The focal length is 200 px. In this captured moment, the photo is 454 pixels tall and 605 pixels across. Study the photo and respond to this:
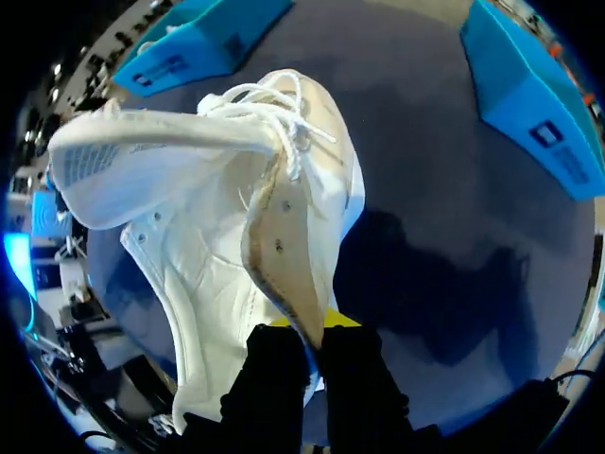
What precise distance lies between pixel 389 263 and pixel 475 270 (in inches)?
4.83

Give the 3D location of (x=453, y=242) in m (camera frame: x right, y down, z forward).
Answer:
(0.164, 0.012, 0.196)

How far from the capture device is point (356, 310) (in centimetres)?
21.5

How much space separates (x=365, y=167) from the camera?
21.3 cm

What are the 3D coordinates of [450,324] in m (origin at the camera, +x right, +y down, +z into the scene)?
(0.176, 0.120, 0.195)

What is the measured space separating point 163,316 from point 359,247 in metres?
0.366

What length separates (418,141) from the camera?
0.202m

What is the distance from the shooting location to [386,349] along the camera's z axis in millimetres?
208

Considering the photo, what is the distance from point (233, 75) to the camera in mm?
244

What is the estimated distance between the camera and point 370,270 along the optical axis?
21.3 cm

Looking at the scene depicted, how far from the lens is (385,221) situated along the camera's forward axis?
8.28 inches

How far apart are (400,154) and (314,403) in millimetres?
368

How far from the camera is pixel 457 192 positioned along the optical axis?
0.195 meters

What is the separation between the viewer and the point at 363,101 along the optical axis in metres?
0.212

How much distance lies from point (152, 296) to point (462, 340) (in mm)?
523

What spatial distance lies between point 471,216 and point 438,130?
11.8 centimetres

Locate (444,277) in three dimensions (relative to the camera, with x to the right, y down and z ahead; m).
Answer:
(0.155, 0.054, 0.198)

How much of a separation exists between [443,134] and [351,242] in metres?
0.189
